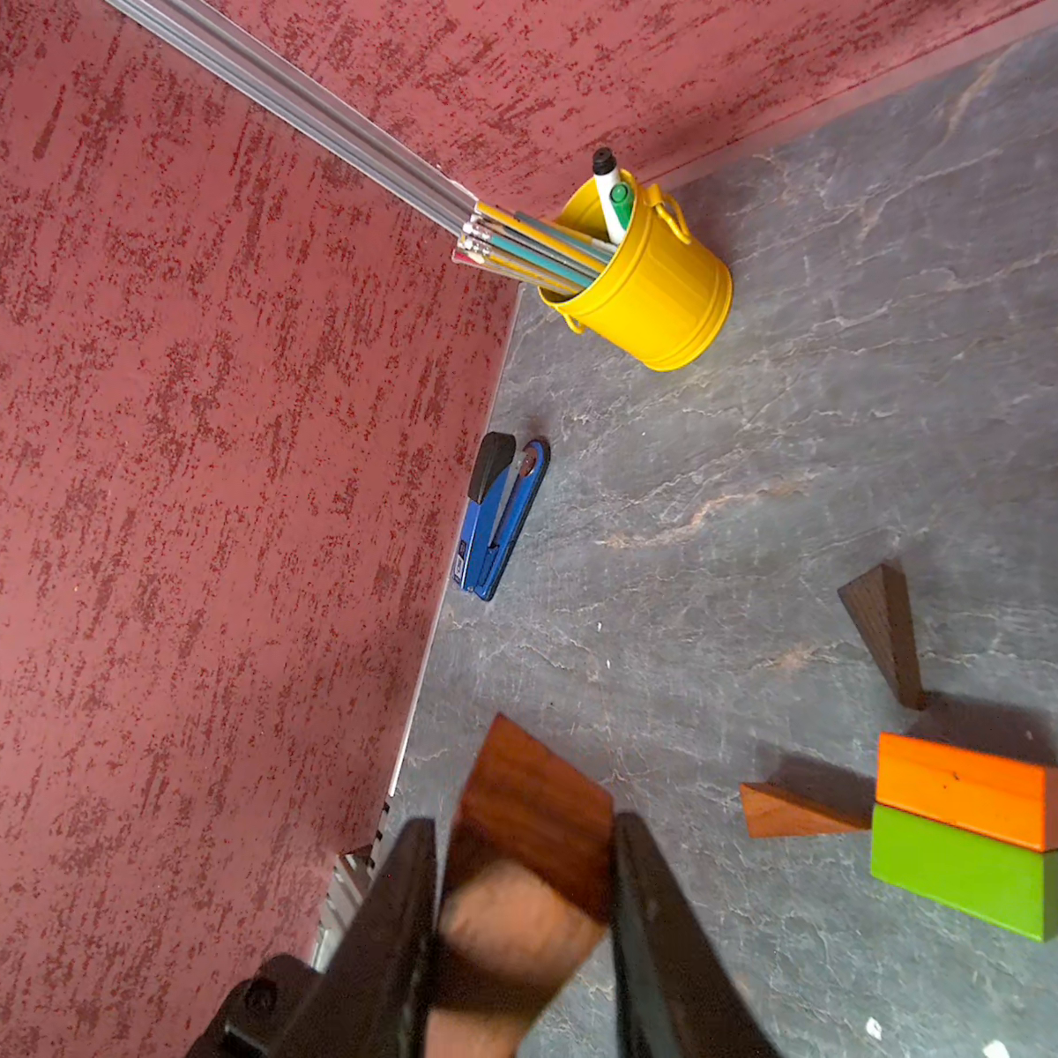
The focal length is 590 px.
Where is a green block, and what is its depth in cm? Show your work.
Pixel: (1002, 883)
Edge pixels: (956, 908), (976, 834)
Size in the image = √((976 − 956)² + (908 − 834)²) = 77 px
Real size ≈ 3.0 cm
Distance = focal length × real size ÷ size in the image = 590 × 3.0 ÷ 77 = 23.0 cm
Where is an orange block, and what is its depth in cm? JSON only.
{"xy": [990, 795], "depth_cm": 24.3}
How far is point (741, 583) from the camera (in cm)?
38.6
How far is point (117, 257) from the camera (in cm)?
53.4
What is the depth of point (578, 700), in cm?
47.0
